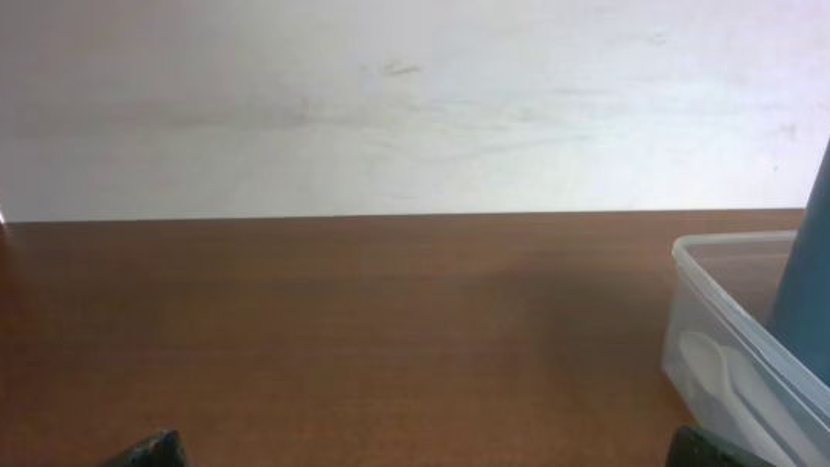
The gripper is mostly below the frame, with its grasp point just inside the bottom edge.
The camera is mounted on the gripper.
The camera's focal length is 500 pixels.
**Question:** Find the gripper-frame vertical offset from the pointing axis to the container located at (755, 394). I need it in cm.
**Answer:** down by 10

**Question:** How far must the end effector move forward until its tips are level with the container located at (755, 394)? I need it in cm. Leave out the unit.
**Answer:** 14

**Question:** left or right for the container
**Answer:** right

